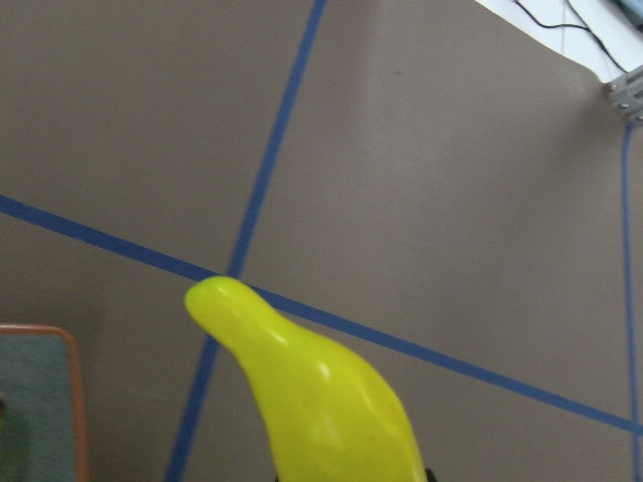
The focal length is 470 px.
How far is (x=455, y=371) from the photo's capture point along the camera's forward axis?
1.286 feet

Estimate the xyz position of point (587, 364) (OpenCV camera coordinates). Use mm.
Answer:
(264, 120, 461)

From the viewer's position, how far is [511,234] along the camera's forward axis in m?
0.460

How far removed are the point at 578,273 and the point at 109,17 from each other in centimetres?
49.1

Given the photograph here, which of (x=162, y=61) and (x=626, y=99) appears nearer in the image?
(x=162, y=61)

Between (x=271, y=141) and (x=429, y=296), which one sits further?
(x=429, y=296)

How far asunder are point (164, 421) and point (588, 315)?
1.377 feet

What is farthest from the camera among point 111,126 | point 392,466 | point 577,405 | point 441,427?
point 577,405

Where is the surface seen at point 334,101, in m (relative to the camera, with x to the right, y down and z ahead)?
(0.011, -0.123, 0.406)

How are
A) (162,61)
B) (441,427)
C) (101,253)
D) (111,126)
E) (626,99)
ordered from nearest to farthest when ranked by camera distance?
(101,253) < (111,126) < (162,61) < (441,427) < (626,99)

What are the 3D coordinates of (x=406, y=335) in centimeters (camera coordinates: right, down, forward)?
(6.9, 7.6, 38.0)

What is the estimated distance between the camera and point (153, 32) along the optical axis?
34.9 centimetres

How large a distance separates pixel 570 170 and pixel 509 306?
19.7 cm

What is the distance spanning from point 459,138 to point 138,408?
14.46 inches

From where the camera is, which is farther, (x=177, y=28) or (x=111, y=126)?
(x=177, y=28)

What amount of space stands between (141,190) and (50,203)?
55mm

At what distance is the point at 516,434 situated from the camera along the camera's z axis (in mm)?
403

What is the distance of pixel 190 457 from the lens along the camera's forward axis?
0.955 feet

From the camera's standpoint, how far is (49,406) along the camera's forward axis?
0.875 feet

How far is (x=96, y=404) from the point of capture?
27.7 centimetres

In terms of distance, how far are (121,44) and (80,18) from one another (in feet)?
0.100

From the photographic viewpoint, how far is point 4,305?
10.59 inches

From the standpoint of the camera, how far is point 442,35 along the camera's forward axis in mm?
488
